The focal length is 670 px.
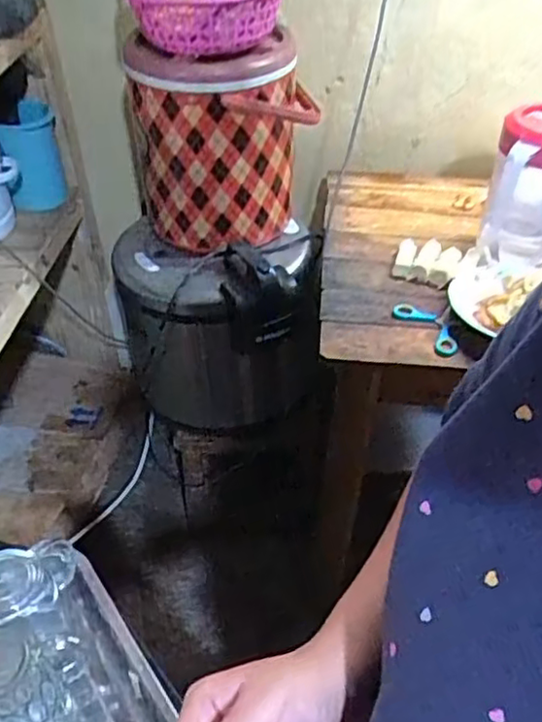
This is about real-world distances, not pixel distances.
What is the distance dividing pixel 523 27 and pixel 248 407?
31.98 inches

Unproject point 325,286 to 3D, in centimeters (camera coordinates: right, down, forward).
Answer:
(8.6, -11.5, 106.9)

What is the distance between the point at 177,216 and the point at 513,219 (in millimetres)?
547

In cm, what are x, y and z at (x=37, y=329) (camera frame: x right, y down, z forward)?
(-56.1, -7.4, 162.2)

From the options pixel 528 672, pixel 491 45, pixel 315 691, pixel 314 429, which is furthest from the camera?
pixel 314 429

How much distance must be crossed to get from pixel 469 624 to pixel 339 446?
0.911 meters

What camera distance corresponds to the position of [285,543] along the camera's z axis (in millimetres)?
1558

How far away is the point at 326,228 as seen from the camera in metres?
1.199

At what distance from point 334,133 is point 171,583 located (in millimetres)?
1038

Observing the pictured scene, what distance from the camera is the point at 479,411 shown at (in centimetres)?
28.8

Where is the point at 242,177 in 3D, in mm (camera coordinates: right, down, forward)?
(-47, -301, 1135)

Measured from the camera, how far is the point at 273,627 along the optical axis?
1.432 m

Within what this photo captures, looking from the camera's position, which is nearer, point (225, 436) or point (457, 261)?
point (457, 261)

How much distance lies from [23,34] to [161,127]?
30.5 cm

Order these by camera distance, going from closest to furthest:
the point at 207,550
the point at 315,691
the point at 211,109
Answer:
the point at 315,691
the point at 211,109
the point at 207,550

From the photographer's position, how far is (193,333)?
45.74 inches

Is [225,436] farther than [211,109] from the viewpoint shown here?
Yes

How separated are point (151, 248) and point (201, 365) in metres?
0.229

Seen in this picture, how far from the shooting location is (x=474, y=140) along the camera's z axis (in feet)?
4.419

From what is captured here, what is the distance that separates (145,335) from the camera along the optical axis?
3.873ft

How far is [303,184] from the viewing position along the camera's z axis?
1490 millimetres

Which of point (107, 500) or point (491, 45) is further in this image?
point (107, 500)

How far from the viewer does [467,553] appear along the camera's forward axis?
0.278 meters
